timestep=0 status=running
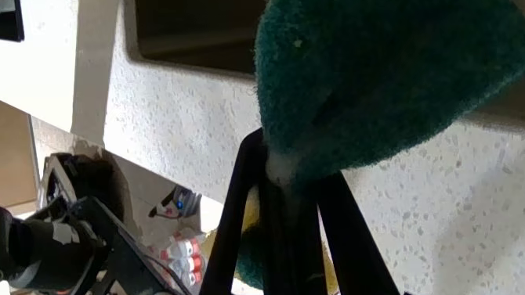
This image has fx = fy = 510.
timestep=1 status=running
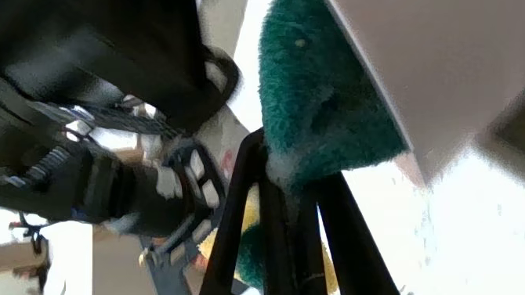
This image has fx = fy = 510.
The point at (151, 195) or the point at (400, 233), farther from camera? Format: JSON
{"value": "point at (151, 195)"}

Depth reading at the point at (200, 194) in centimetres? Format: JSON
{"value_cm": 58.3}

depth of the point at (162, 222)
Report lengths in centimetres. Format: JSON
{"value_cm": 55.9}

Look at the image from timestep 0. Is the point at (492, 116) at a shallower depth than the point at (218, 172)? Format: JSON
{"value": true}

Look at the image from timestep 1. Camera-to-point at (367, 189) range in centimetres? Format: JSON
{"value_cm": 32.8}

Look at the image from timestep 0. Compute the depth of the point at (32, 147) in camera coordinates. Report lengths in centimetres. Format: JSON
{"value_cm": 319.3}

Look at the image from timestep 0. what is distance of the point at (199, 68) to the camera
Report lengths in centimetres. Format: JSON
{"value_cm": 40.4}

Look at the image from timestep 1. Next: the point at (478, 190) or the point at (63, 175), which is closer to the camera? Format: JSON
{"value": "point at (478, 190)"}

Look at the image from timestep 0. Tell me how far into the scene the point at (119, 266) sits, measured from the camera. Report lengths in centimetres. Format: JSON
{"value_cm": 60.4}

